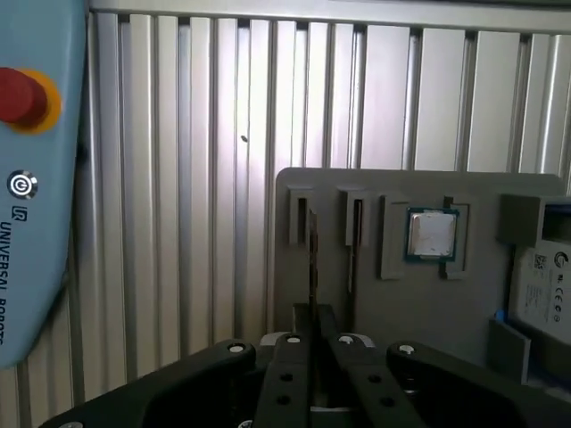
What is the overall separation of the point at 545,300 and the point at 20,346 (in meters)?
0.34

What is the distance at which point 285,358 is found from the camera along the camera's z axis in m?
0.10

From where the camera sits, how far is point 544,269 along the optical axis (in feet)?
0.73

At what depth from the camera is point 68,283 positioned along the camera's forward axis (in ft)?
0.82

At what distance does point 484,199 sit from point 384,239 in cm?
7.9

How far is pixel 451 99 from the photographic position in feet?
0.81

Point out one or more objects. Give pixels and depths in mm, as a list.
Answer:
- table [178, 178]: 246 mm
- grey holder [419, 312]: 256 mm
- light-blue teach pendant [35, 224]: 213 mm
- hard drive [544, 285]: 222 mm
- square silver processor chip [432, 234]: 238 mm

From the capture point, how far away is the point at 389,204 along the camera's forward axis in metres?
0.24

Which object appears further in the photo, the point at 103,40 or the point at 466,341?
the point at 466,341

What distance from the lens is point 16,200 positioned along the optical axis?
21.1 centimetres

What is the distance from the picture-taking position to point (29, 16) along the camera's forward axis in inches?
7.82

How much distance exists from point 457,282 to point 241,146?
0.18 metres

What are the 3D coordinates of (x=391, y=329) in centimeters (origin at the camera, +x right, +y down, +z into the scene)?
(7.7, 8.1, 25.6)

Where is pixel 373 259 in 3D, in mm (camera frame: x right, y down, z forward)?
(61, 29, 248)

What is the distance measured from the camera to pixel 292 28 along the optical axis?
23.8 cm

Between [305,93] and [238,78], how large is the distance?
0.05 m
